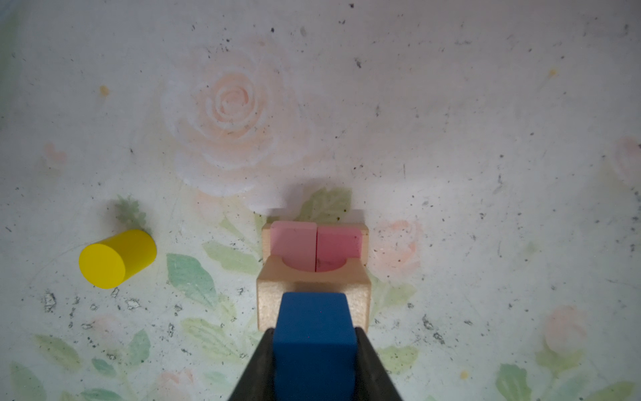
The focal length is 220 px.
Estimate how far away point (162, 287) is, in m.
0.182
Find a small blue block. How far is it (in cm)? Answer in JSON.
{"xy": [314, 336], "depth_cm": 8.1}
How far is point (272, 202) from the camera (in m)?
0.166
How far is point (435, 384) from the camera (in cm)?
19.8
